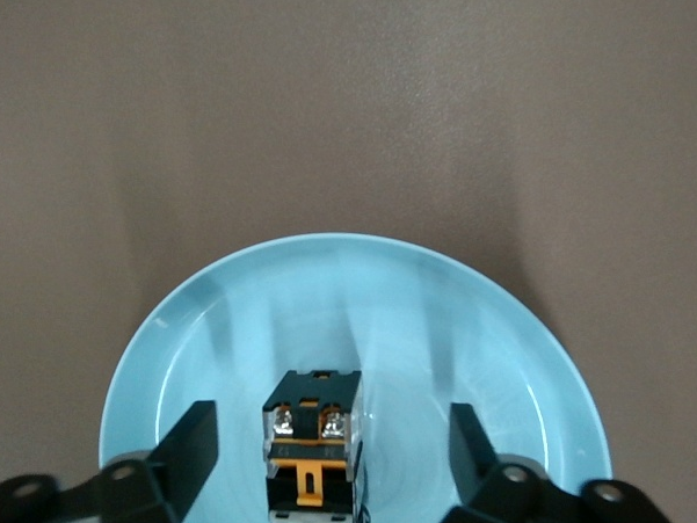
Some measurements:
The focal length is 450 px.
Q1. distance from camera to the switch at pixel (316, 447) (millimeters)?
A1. Looks like 145 mm.

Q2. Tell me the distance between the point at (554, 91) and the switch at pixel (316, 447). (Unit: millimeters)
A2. Around 145 mm.

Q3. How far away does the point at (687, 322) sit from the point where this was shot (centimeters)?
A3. It's about 15.7 cm away.

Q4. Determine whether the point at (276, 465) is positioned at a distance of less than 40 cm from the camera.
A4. Yes.

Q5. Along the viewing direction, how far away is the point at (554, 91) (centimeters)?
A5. Roughly 15.3 cm from the viewpoint.

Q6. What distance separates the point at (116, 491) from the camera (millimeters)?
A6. It's about 104 mm away.

